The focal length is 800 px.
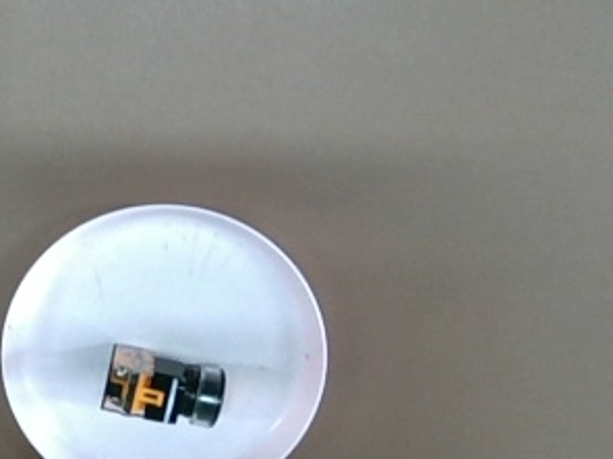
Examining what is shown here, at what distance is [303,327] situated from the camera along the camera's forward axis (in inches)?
18.13

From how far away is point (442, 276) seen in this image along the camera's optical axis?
1.566ft

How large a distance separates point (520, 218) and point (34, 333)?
0.926 feet

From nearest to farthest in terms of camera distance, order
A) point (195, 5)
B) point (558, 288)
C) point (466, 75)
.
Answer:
1. point (195, 5)
2. point (466, 75)
3. point (558, 288)

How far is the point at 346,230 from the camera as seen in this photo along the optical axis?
0.463m

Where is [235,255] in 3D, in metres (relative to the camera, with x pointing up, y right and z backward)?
(-0.015, -0.040, -0.449)

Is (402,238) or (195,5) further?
(402,238)

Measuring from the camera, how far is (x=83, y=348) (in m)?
0.449

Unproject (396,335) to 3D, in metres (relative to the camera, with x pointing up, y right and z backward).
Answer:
(-0.063, 0.052, -0.481)

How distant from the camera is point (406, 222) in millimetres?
467

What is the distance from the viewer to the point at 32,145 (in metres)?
0.425

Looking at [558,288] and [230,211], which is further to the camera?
[558,288]

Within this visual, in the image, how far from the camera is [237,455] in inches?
18.61

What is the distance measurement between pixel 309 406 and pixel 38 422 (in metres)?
0.160

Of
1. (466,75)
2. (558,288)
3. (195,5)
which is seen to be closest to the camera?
(195,5)

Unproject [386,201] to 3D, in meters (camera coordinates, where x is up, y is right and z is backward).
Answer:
(0.015, 0.043, -0.463)

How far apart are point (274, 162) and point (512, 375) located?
193mm

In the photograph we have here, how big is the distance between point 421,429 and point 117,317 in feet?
0.648

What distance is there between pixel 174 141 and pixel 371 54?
0.113 metres

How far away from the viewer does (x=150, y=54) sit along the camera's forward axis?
0.426 m

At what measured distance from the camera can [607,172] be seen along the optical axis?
1.573ft

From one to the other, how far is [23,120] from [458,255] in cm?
25.3

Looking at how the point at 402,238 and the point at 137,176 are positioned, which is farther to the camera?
the point at 402,238
